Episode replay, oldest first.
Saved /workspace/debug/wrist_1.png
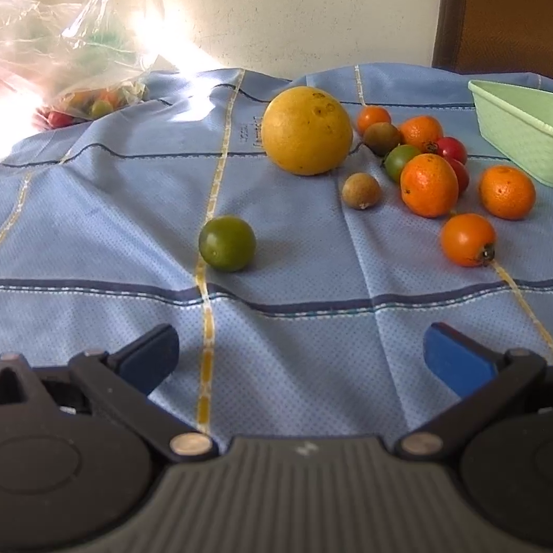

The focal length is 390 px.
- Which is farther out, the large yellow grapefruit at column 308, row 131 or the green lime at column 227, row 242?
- the large yellow grapefruit
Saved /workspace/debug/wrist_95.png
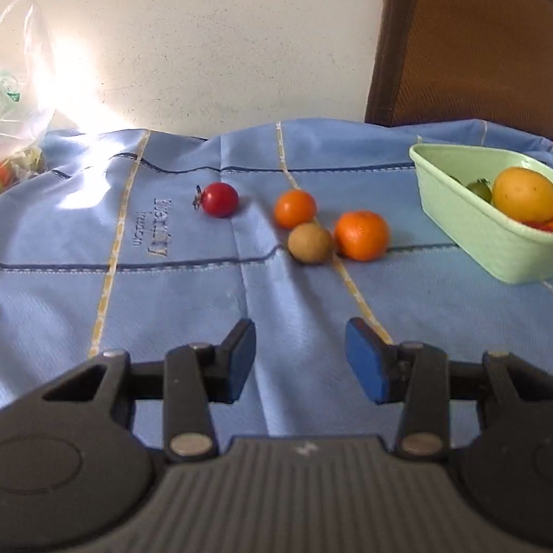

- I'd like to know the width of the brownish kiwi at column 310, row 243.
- 30 millimetres
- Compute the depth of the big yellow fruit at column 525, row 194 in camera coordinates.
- 287 millimetres
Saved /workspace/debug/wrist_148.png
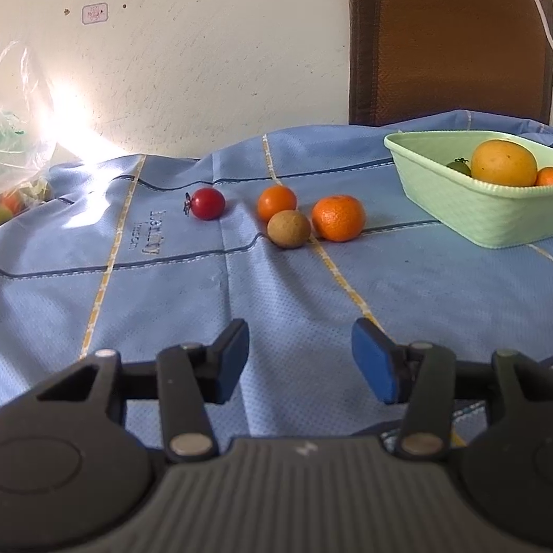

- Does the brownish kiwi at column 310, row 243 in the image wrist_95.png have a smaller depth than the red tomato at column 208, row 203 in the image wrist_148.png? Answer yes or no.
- yes
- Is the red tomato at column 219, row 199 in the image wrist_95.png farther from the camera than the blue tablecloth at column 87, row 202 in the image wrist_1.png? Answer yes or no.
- yes
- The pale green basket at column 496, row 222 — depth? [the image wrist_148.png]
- 247 millimetres
